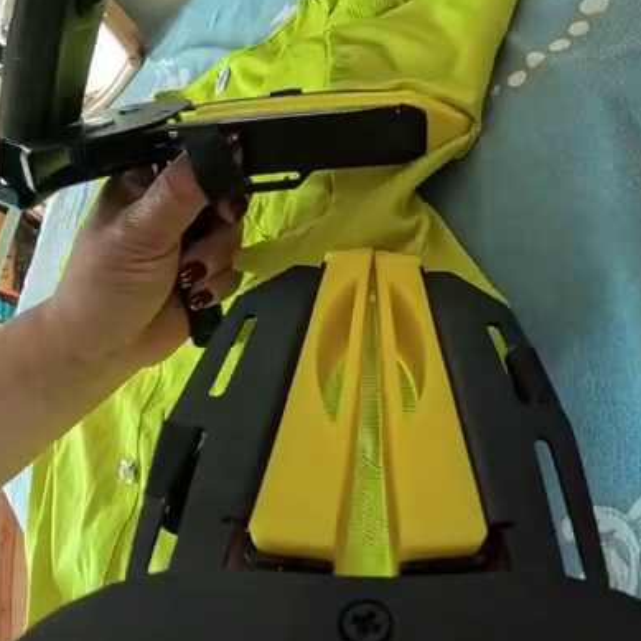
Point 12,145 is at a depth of 16 cm.
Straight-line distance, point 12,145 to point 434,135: 17 cm.
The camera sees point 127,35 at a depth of 66 cm.
